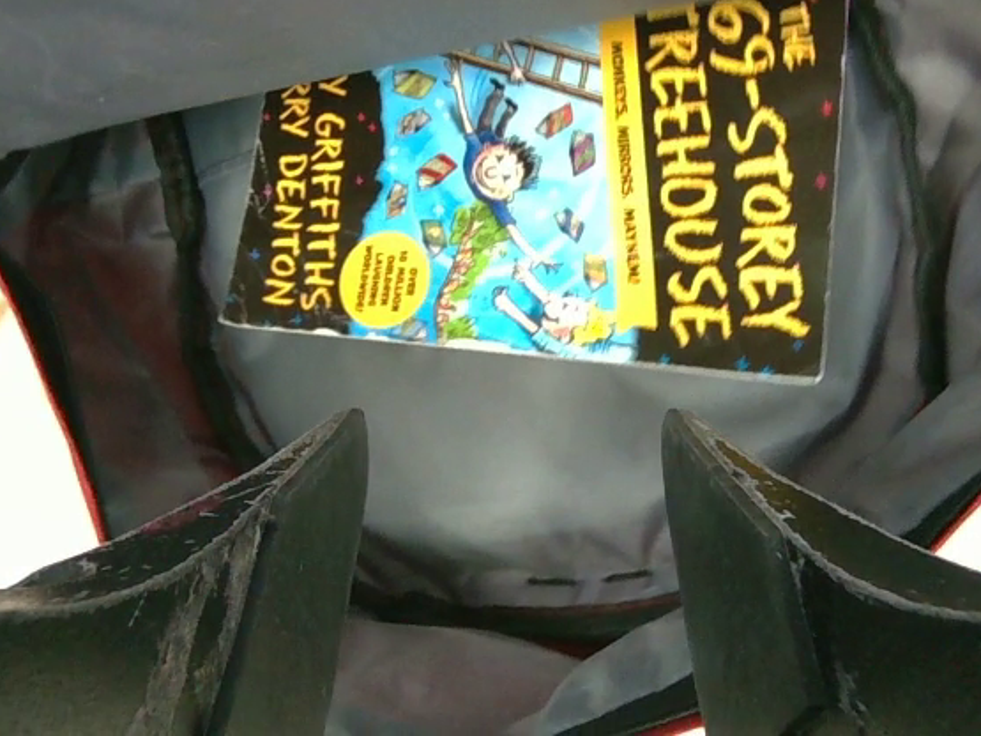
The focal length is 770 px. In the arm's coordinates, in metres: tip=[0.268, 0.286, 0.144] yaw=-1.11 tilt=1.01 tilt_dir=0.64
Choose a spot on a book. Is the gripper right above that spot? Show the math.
Book: pixel (547, 188)
Going straight down, the gripper lands at: (603, 417)
Offset right in the image ≈ -0.015 m
Offset up in the image ≈ 0.071 m
Image right, in the arm's axes = (cos(yaw), sin(yaw)) = (cos(-1.11), sin(-1.11)) = (0.445, -0.896)
Image up, in the arm's axes = (-sin(yaw), cos(yaw)) = (0.896, 0.445)
Move = offset right * image right + offset up * image up = -0.015 * (0.445, -0.896) + 0.071 * (0.896, 0.445) = (0.057, 0.045) m
Goal = tip + move = (0.268, 0.286) + (0.057, 0.045) = (0.325, 0.331) m
Distance to move = sqrt(0.057^2 + 0.045^2) = 0.073 m
Lined up (within 0.02 m)? 0.073 >= 0.02, so no
